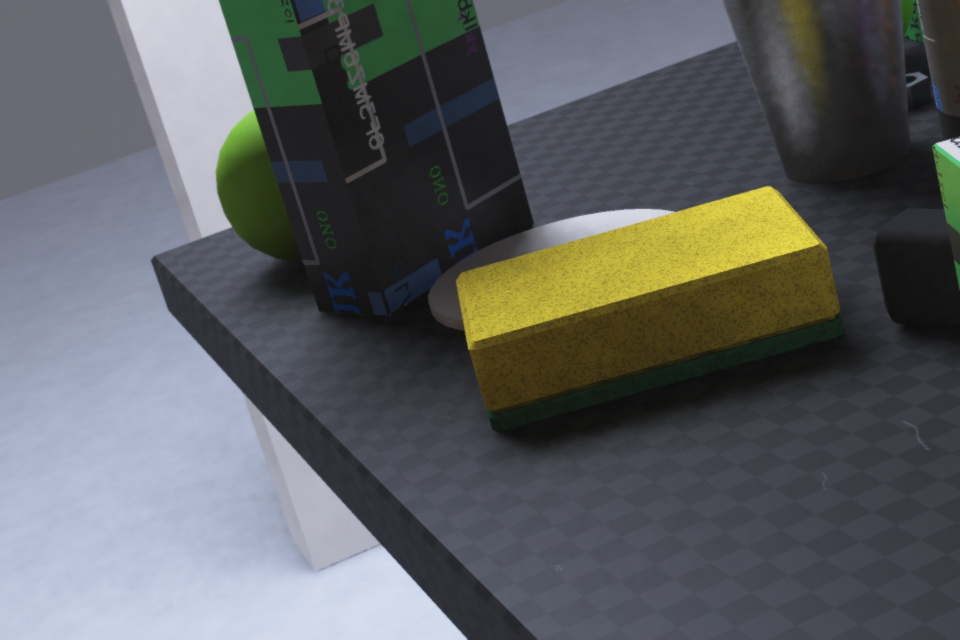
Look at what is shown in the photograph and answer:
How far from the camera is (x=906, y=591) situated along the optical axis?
402mm

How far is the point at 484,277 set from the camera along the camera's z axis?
0.59 metres

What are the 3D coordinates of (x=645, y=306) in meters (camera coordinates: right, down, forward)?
(0.049, -0.004, 0.533)

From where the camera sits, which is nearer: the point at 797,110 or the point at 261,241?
the point at 797,110

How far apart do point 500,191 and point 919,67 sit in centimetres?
20.9

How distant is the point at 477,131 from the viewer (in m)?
0.70

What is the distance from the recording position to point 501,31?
518.3 centimetres

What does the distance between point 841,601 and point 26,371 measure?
3119mm

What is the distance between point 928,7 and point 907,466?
18.1 cm

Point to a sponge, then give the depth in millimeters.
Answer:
(646, 307), 533 millimeters

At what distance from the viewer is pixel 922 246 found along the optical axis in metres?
0.52

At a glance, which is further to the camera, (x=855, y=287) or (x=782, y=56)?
(x=782, y=56)

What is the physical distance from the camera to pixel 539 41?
491.0 cm

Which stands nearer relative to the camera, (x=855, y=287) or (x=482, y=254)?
(x=855, y=287)

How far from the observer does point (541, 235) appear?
70.0cm

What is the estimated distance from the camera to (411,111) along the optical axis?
676 millimetres

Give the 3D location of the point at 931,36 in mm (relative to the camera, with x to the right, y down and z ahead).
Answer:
(144, -90, 575)

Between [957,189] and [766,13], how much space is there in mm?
228
